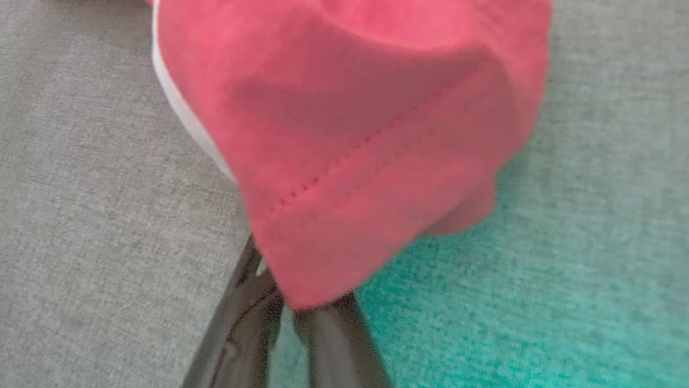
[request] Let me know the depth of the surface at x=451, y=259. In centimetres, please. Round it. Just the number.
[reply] 10
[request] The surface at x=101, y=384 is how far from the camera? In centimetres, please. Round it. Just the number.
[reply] 11
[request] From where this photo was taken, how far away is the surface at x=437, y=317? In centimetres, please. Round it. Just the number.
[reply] 10
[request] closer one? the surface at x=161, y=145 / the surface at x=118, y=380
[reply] surface at x=118, y=380
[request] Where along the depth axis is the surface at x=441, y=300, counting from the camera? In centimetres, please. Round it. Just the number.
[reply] 10
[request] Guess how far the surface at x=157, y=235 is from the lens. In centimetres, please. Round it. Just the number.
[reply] 12
